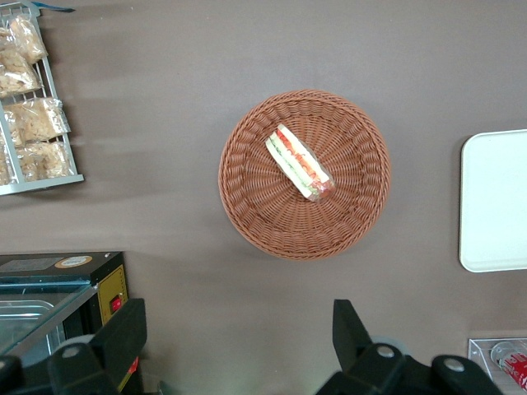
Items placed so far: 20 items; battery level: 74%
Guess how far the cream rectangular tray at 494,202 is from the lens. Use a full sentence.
Looking through the camera, the cream rectangular tray at 494,202 is about 23.5 in away.

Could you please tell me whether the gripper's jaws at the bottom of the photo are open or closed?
Open

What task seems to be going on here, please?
Picking and placing food items

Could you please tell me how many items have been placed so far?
20 items

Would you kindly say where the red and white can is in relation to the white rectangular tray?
The can is below the white tray in the photo, near the bottom right corner.

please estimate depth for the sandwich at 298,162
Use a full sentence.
The sandwich at 298,162 has a depth from the camera of 19.8 in.

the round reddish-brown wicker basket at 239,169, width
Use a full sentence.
The round reddish-brown wicker basket at 239,169 measures 11.5 in across.

